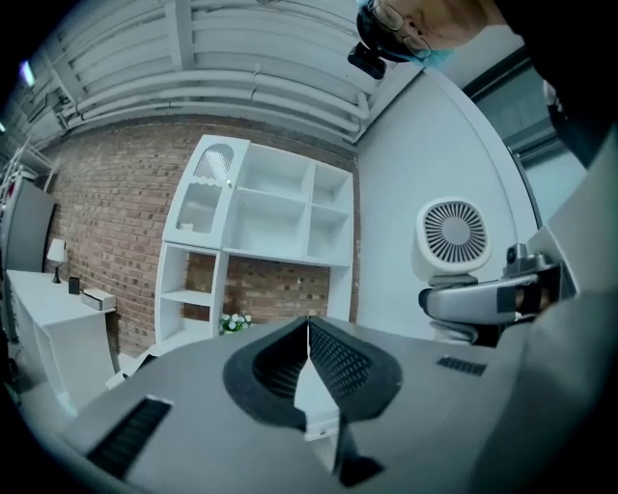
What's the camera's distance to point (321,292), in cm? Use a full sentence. In camera coordinates, point (321,292) has a depth of 108.3 cm.
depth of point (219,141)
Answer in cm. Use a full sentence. From the lens, point (219,141) is about 67.0 cm away.
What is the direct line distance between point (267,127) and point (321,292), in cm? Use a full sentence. distance from point (267,127) to point (321,292) is roughly 160.4 cm
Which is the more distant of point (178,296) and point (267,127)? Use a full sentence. Comparing how far point (178,296) and point (267,127) are from the camera, the farther is point (267,127).
